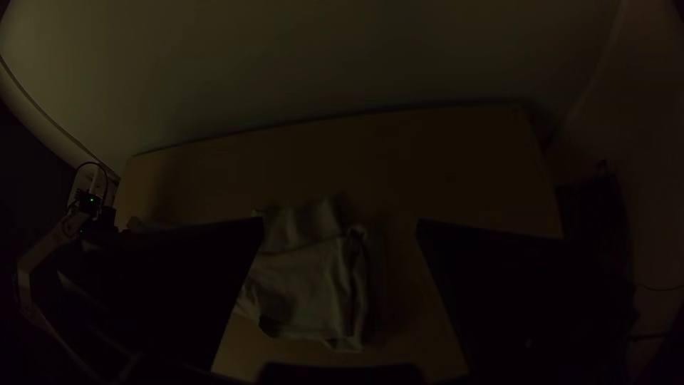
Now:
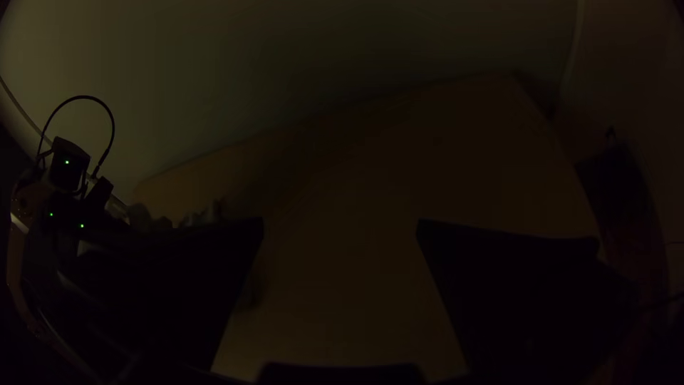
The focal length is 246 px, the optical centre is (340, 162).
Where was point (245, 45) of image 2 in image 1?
[258, 40]
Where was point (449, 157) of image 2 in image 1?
[450, 189]
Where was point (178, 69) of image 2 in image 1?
[182, 54]
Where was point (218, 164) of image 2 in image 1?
[217, 152]
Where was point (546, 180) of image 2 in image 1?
[533, 226]
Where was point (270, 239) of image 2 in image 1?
[270, 243]
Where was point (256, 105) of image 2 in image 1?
[262, 99]
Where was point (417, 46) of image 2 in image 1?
[439, 66]
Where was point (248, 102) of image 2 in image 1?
[254, 94]
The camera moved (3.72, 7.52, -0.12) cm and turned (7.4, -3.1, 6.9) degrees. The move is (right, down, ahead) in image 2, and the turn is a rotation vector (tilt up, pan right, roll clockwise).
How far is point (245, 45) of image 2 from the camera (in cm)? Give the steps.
In image 1: (258, 40)
Lens distortion: too large to triangulate
Depth by eye ≈ 39.5 cm
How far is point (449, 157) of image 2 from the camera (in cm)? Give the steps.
In image 1: (450, 189)
Lens distortion: too large to triangulate
Depth by eye ≈ 35.0 cm
